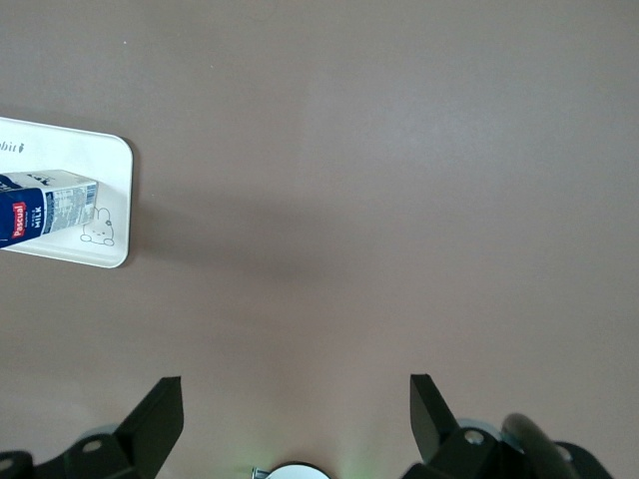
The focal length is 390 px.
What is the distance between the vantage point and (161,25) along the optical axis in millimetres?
571

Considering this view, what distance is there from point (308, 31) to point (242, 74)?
0.376ft

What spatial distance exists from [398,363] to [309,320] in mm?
168

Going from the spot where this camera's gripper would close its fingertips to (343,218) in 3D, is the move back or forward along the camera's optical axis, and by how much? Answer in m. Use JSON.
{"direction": "forward", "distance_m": 0.442}

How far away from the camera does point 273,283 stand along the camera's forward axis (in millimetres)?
639

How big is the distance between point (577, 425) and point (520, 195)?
40.7 cm

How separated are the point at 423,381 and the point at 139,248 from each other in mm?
616

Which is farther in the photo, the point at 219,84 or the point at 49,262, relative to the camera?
the point at 49,262

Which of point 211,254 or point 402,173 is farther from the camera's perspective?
point 211,254

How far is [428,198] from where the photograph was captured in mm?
588

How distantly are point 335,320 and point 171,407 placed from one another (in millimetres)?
515

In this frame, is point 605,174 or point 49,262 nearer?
point 605,174

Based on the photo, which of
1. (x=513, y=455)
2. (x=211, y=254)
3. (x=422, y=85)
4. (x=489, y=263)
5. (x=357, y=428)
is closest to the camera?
(x=513, y=455)

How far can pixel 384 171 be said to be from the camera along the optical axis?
0.58m

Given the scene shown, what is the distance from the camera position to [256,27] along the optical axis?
560mm

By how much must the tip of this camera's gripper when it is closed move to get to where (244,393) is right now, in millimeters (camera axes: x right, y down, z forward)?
(-128, 213, 525)

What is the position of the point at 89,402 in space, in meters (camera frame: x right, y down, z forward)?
(-0.440, 0.306, 0.723)

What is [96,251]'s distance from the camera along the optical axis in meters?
0.65

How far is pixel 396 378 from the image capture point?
0.66 metres

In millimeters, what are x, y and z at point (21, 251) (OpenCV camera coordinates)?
(-520, 19, 662)

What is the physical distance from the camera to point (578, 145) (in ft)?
1.81

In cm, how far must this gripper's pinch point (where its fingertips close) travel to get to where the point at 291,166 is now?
46.9

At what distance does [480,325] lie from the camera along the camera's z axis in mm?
622

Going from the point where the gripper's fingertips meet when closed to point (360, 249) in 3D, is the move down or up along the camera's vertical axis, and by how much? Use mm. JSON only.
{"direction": "up", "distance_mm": 46}

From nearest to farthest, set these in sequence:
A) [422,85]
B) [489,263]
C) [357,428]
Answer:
1. [422,85]
2. [489,263]
3. [357,428]

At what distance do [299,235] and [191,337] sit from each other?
269mm

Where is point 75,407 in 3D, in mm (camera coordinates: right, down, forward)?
(-470, 318, 728)
